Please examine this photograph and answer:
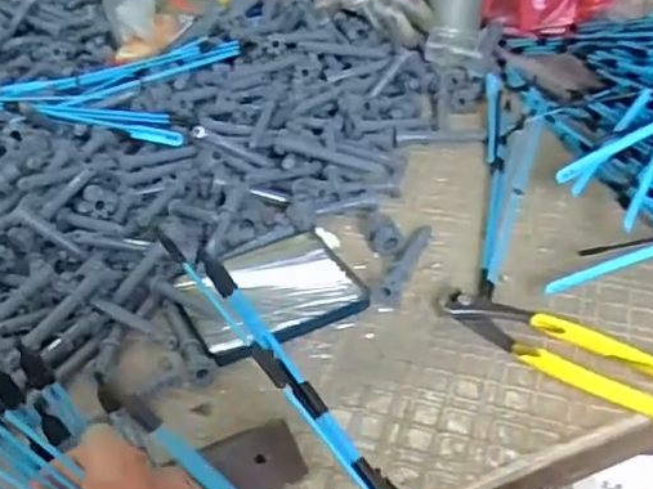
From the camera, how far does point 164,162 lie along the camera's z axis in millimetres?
642

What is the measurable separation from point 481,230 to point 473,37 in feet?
0.934

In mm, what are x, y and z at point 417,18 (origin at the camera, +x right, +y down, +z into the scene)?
(94, -238, 809)

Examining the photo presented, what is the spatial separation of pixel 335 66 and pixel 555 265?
317mm

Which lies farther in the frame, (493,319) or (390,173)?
(390,173)

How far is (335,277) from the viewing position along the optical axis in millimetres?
560

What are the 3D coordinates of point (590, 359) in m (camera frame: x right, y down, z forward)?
(0.172, 0.077, 0.495)

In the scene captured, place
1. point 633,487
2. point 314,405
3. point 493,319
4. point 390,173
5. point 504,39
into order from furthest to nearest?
point 504,39 > point 633,487 > point 390,173 > point 493,319 > point 314,405

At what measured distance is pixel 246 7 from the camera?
836mm

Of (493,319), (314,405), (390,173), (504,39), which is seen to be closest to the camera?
(314,405)

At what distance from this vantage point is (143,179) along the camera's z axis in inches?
24.48

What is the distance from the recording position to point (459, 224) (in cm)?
61.6

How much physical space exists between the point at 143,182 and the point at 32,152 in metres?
0.094

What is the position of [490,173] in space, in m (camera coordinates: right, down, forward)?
(0.142, -0.061, 0.667)

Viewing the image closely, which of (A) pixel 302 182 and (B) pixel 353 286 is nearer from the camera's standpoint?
(B) pixel 353 286

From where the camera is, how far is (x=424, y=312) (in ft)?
1.750

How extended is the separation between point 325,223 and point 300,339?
12.8 centimetres

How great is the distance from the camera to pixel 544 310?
1.756ft

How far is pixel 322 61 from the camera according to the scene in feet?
2.483

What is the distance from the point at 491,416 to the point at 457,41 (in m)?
0.472

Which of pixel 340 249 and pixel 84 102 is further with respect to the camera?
pixel 84 102

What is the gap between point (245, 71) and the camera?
0.734 meters

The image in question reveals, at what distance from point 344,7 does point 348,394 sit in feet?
1.677
